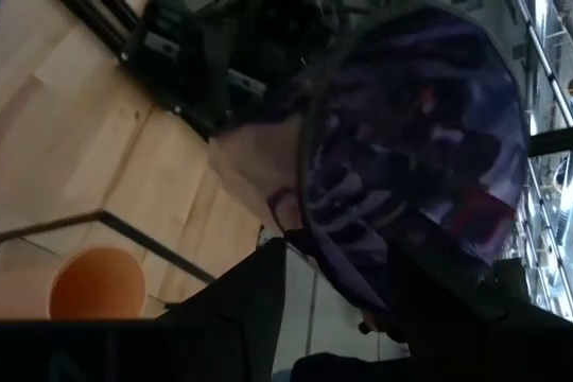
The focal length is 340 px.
How far must the end effector travel sideways and vertically to aim directly at the orange cup?
=> Left 20cm, down 13cm
With 21cm more along my pointing direction, would I still be short of the orange cup? (yes/no)
=> No
